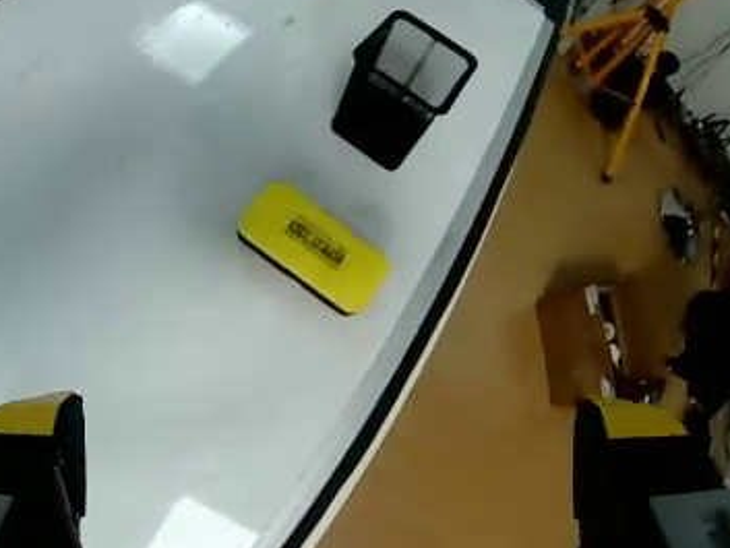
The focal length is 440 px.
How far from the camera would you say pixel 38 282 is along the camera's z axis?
0.27m

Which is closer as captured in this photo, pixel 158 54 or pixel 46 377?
pixel 46 377

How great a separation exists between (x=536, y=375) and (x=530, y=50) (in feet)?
3.43

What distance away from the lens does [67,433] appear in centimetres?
7.2

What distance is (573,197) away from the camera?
1.50 meters

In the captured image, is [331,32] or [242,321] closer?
[242,321]

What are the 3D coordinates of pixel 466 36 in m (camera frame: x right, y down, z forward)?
(0.126, -0.277, 0.452)

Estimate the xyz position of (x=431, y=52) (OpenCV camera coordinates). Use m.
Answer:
(0.056, -0.176, 0.317)

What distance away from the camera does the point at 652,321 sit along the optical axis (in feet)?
3.85

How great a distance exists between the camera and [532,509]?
45.54 inches

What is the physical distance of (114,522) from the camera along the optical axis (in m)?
0.24

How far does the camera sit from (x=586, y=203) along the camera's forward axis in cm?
151.6

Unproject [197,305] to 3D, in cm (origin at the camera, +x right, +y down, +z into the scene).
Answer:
(-12.1, 2.5, 30.1)

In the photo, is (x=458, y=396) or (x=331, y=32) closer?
(x=331, y=32)

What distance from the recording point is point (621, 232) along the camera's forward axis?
5.068ft

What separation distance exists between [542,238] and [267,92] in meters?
1.26

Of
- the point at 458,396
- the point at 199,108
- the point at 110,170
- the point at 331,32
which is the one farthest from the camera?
the point at 458,396

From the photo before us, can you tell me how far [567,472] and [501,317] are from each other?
1.934 ft

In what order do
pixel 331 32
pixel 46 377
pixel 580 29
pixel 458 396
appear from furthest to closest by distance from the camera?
pixel 580 29, pixel 458 396, pixel 331 32, pixel 46 377

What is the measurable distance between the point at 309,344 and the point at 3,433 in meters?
0.26

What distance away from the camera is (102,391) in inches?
10.39

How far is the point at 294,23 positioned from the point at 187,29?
0.365 ft

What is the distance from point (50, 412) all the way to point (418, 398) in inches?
45.09
